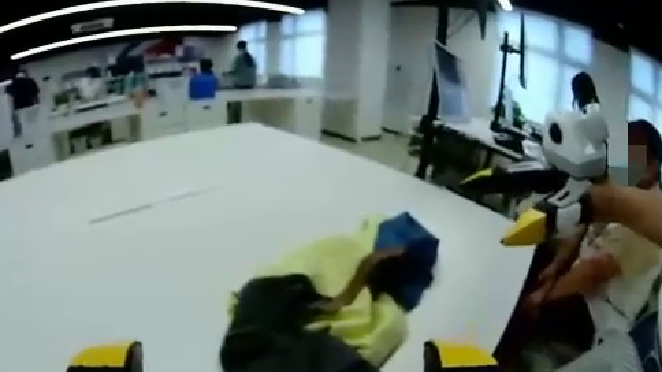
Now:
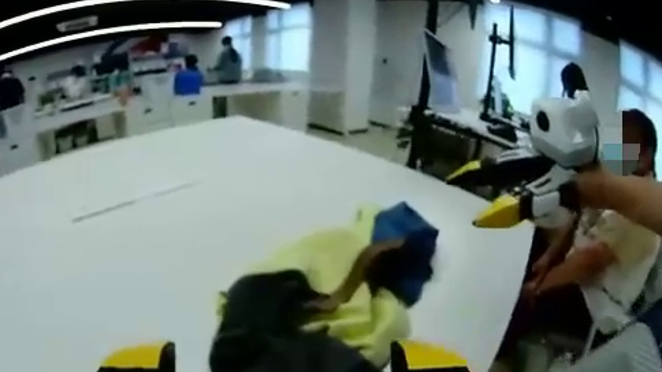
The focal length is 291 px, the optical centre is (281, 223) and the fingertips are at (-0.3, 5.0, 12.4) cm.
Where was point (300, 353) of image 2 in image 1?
[302, 350]
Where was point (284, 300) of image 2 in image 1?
[289, 302]
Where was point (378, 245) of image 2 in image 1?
[379, 253]
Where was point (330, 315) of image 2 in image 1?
[332, 316]
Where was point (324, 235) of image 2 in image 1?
[331, 242]
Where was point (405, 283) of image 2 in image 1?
[405, 289]
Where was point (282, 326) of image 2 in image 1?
[287, 325]
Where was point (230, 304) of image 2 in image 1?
[241, 304]
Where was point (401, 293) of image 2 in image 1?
[401, 298]
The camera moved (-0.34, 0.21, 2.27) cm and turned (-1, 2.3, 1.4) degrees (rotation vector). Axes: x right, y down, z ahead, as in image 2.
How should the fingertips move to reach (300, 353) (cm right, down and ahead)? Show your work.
In image 1: (302, 350)
Lens distortion: small
Without the rotation = (302, 350) rotated by (1, -2.3, -1.4) degrees = (293, 343)
Shift in y = 343 - 353 = -10 px
Pixels from centre = 343 - 223 = 120 px
Depth = (focal length · move down - pixels from centre · move ahead) / shift = (291 · 0.21 - 120 · 2.27) / (-10) = (61.11 - 272.4) / (-10) = -211.29 / (-10) = 21.1 cm
Right of the camera ≈ 1.4 cm
Down from the camera ≈ 10.2 cm
Offset = (right, down, depth) - fingertips = (1.4, 10.2, 21.1) - (-0.3, 5.0, 12.4) = (1.7, 5.2, 8.7) cm
Would closing now pinch that exact spot? no
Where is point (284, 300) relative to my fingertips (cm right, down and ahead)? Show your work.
In image 1: (289, 302)
Lens distortion: small
Without the rotation = (289, 302) rotated by (1, -2.3, -1.4) degrees = (279, 296)
Shift in x = 279 - 284 = -5 px, too small to triangulate
Depth ≈ 25.5 cm
Right of the camera ≈ 0.2 cm
Down from the camera ≈ 7.0 cm
Offset = (right, down, depth) - fingertips = (0.2, 7.0, 25.5) - (-0.3, 5.0, 12.4) = (0.5, 2.0, 13.1) cm
Would closing now pinch that exact spot? no
